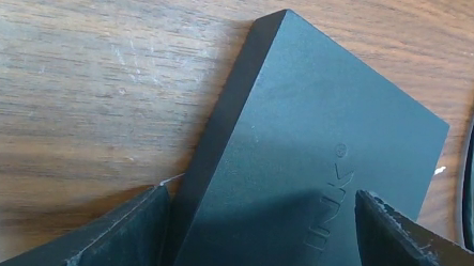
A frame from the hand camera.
- I need to line up with the switch at <308, 191>. How far sideways in m? Tell me briefly.
- Taken left-right from the claw, the switch at <308, 191> is located 0.017 meters to the right.
